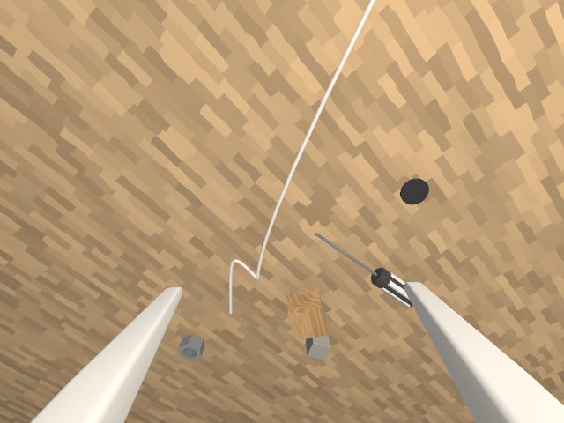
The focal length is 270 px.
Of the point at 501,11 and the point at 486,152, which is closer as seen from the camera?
the point at 501,11

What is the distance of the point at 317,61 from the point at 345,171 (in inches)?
3.58

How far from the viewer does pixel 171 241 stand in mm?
271

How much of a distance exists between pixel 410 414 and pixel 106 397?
1.465 feet

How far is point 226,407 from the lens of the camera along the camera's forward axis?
1.245ft

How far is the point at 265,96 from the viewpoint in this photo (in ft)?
0.706

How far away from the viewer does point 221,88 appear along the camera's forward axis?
0.700 feet

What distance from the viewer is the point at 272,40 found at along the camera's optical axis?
200 mm

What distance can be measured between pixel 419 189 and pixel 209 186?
7.52 inches

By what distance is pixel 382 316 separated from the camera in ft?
1.005

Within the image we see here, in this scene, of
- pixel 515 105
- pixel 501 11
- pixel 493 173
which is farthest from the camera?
pixel 493 173

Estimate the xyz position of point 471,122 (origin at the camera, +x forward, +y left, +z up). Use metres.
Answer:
(0.220, -0.155, 0.073)

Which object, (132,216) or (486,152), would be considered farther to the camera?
(132,216)

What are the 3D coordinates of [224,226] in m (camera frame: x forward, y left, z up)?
(0.263, 0.057, -0.014)

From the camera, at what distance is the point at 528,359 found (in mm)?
330

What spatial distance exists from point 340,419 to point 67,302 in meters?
0.391

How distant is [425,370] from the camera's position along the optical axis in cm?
34.1
